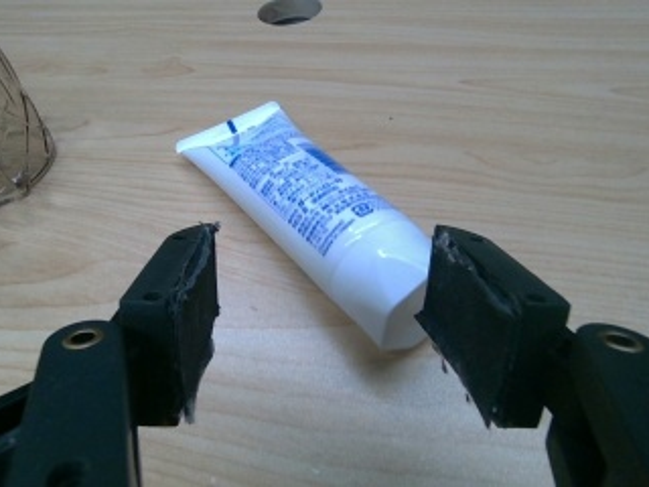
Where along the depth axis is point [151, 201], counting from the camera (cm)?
Roughly 21.6cm
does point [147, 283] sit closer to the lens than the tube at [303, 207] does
Yes
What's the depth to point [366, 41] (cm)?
Roughly 29.8cm
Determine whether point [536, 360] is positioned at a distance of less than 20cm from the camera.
Yes
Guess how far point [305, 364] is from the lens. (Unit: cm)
Roughly 16.0cm
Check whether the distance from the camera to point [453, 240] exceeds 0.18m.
No
